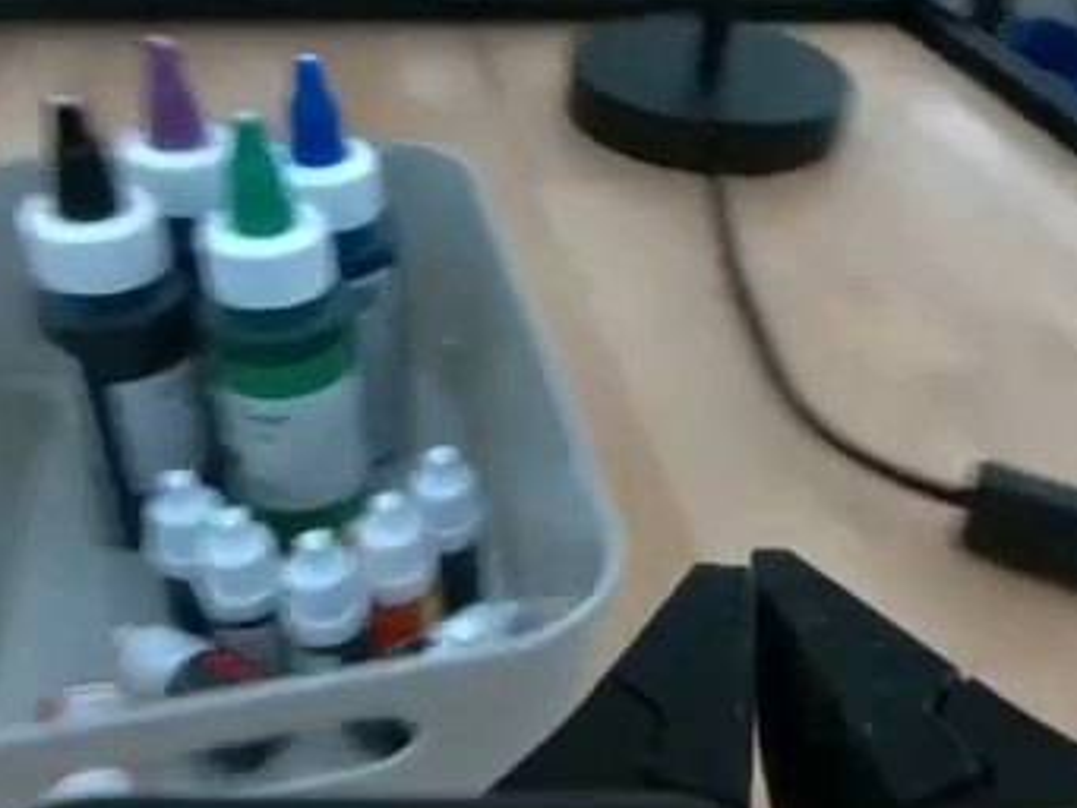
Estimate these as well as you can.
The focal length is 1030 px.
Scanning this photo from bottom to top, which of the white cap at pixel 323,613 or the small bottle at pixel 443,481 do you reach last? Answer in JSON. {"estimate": "the small bottle"}
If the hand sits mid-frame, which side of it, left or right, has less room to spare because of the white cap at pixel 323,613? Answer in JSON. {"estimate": "left"}
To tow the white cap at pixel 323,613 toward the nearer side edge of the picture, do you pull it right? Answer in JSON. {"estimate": "no"}
